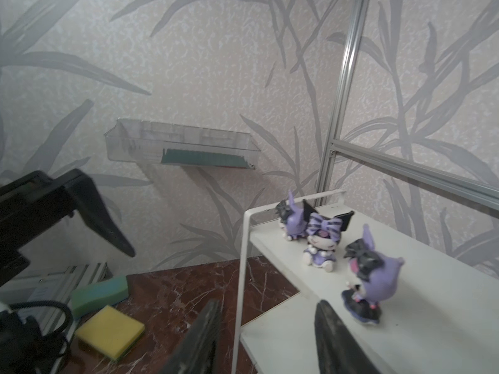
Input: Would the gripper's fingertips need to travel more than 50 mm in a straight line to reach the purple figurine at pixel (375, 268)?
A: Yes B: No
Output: A
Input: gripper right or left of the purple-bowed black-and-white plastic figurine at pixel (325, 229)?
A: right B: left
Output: B
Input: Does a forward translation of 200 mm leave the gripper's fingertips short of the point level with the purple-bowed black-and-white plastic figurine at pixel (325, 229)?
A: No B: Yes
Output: A
